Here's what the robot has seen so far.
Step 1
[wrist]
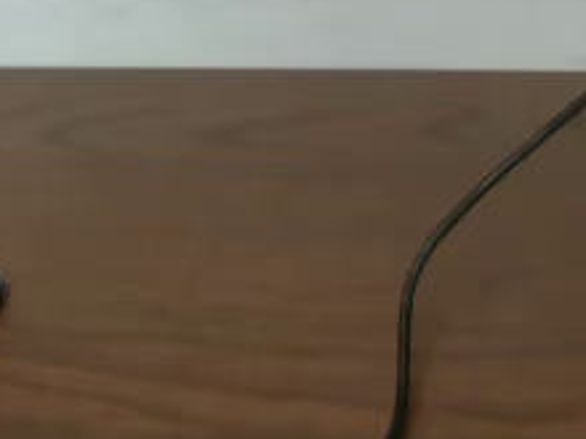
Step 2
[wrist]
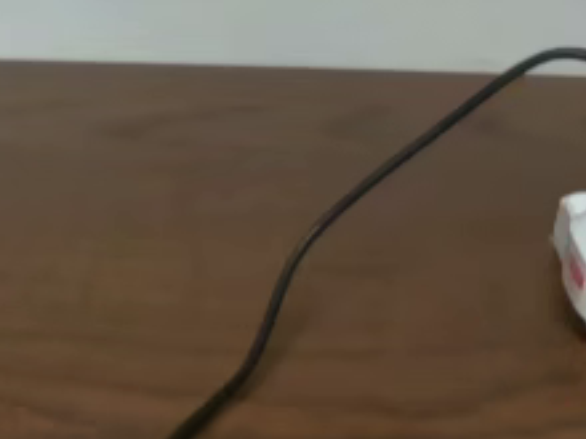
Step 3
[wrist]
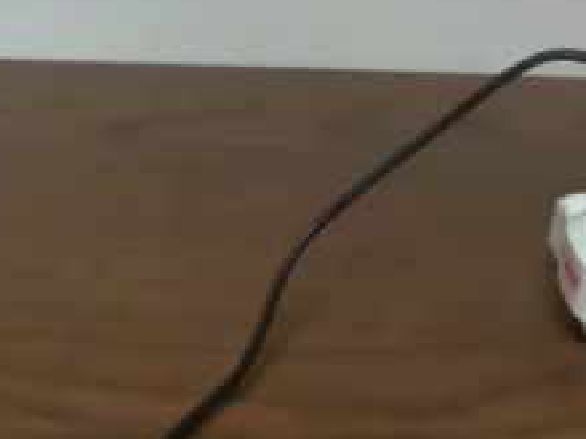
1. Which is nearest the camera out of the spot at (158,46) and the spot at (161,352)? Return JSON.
{"answer": "spot at (161,352)"}
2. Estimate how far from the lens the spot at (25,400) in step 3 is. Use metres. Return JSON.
{"answer_m": 0.336}
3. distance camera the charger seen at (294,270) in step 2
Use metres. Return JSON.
{"answer_m": 0.401}
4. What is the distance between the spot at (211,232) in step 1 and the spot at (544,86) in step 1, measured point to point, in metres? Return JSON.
{"answer_m": 0.267}
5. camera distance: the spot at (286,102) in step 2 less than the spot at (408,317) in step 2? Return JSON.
{"answer": false}
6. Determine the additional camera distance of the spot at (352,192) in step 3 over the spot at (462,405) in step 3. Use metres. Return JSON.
{"answer_m": 0.097}
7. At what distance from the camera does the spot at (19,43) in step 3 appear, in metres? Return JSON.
{"answer_m": 0.624}
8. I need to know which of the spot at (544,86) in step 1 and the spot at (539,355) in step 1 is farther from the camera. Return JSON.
{"answer": "spot at (544,86) in step 1"}
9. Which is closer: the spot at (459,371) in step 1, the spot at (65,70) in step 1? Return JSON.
{"answer": "spot at (459,371) in step 1"}
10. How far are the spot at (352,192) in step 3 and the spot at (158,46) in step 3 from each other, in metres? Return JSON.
{"answer_m": 0.251}
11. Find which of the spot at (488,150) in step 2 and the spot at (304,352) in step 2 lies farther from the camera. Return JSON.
{"answer": "spot at (488,150) in step 2"}
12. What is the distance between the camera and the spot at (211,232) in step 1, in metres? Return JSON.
{"answer_m": 0.445}
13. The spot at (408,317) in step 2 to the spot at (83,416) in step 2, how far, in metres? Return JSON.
{"answer_m": 0.144}
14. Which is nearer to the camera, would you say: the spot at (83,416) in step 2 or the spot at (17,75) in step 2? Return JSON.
{"answer": "spot at (83,416) in step 2"}
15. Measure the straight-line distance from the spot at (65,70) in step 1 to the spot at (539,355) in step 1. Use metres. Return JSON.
{"answer_m": 0.425}
